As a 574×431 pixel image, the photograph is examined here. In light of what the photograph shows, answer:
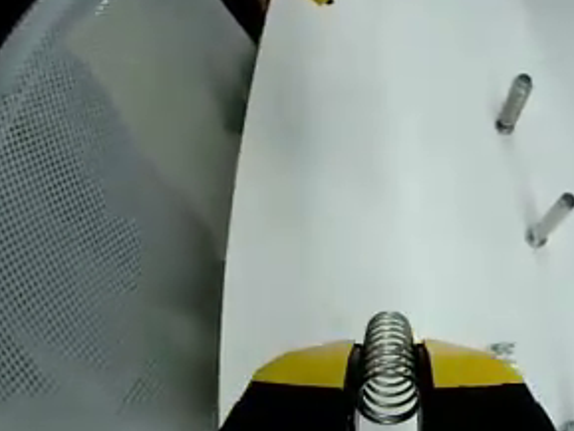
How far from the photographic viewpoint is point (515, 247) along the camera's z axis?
25.8 cm

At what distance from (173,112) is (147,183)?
0.198 feet

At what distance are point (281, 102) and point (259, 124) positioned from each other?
2.7 cm

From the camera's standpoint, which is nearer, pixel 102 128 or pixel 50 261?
pixel 50 261

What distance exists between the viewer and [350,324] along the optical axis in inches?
10.11

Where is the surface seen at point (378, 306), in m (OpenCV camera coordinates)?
(0.056, 0.059, 0.259)

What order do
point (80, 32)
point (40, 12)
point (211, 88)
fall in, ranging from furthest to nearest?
point (211, 88) > point (80, 32) > point (40, 12)

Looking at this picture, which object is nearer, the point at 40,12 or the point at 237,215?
the point at 40,12

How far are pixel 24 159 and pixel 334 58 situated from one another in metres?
0.269

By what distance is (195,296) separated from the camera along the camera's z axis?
1.025ft

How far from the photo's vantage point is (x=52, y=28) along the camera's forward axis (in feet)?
0.733

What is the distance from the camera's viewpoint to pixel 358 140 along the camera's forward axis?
31.5cm

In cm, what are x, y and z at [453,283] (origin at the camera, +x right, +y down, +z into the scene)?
(10.6, 4.6, 25.6)

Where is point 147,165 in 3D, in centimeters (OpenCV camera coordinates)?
(-10.4, -3.3, 29.8)

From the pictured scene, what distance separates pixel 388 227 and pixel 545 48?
0.253 meters

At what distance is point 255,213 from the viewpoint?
0.301m

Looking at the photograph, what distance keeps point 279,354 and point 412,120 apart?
0.666 ft

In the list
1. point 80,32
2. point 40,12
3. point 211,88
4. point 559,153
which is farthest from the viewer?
point 211,88

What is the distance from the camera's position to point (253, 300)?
10.78 inches

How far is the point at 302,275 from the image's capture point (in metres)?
0.276

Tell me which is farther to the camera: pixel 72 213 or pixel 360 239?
pixel 360 239

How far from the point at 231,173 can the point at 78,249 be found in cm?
15.4

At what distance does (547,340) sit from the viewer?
8.93 inches
